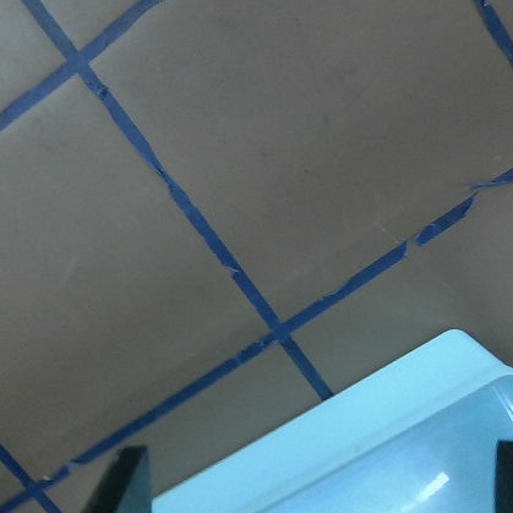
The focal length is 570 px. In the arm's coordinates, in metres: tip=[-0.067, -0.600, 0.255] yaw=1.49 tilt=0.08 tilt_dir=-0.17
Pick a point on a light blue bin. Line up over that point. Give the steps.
Light blue bin: at (385, 465)
Going straight down, the gripper lands at: (296, 271)
Gap right in the image ≈ 0.068 m
Gap up in the image ≈ -0.158 m
Image right, in the arm's axes = (cos(yaw), sin(yaw)) = (cos(1.49), sin(1.49)) = (0.081, 0.997)
Image up, in the arm's axes = (-sin(yaw), cos(yaw)) = (-0.997, 0.081)
Move = gap right · image right + gap up · image up = 0.068 · (0.081, 0.997) + (-0.158) · (-0.997, 0.081) = (0.163, 0.055) m
Target = tip + move = (-0.067, -0.600) + (0.163, 0.055) = (0.096, -0.545) m
Length of the move = √(0.163² + 0.055²) = 0.172 m
Lined up already (within 0.02 m)? 0.172 ≥ 0.02, so no
